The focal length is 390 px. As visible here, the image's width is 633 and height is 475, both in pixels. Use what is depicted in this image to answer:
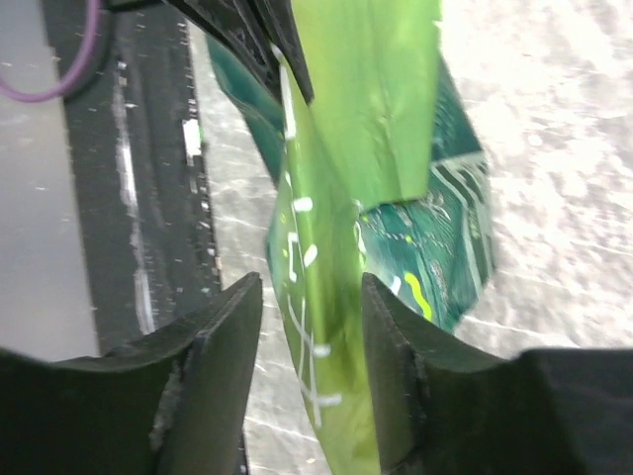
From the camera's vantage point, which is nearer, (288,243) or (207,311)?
(207,311)

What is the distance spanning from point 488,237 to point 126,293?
285 millimetres

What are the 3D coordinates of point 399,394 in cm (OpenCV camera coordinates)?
(1.5, 3.1, 7.5)

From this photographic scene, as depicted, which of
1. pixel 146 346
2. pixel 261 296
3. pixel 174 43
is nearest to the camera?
pixel 146 346

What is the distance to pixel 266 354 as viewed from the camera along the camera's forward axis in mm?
314

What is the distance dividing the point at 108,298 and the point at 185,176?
124 mm

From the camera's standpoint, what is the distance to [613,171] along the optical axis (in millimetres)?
276

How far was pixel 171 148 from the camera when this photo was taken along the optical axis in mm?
322

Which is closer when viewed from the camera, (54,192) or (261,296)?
(261,296)

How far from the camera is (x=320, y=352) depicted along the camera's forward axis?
130 mm

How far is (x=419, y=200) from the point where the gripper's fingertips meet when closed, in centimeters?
7.0

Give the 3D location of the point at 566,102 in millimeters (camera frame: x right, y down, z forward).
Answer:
(176, -97, 280)

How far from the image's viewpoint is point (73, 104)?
33.0cm

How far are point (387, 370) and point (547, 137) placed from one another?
0.27m

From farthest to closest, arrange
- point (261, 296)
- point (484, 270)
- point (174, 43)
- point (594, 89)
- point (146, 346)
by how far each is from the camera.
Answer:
point (174, 43)
point (594, 89)
point (484, 270)
point (261, 296)
point (146, 346)

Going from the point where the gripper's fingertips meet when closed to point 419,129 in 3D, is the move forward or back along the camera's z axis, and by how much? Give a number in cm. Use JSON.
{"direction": "forward", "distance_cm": 2.7}

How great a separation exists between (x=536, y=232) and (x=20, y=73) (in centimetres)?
44.9

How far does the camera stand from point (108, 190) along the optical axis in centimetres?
32.8

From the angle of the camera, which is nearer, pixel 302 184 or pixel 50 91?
pixel 302 184

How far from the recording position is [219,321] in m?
0.10

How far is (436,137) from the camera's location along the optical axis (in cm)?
20.0

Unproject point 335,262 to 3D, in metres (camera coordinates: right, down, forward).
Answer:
(0.004, 0.009, 0.134)

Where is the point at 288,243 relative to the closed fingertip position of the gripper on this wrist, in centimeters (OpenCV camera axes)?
(-0.9, -1.5, 0.7)

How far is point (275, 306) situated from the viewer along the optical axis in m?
0.31

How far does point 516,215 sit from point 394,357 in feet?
0.81

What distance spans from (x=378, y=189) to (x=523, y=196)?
16.6cm

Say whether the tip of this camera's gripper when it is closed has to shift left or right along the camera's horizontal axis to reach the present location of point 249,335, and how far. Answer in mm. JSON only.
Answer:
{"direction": "left", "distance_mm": 19}
